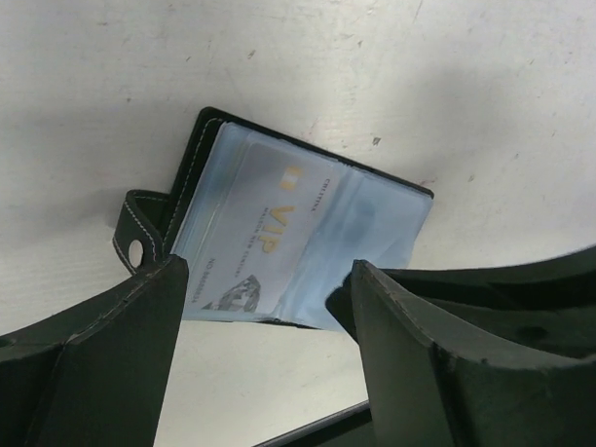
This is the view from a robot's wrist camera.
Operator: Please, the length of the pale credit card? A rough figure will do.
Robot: 88 millimetres
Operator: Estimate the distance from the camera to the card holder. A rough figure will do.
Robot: 225 millimetres
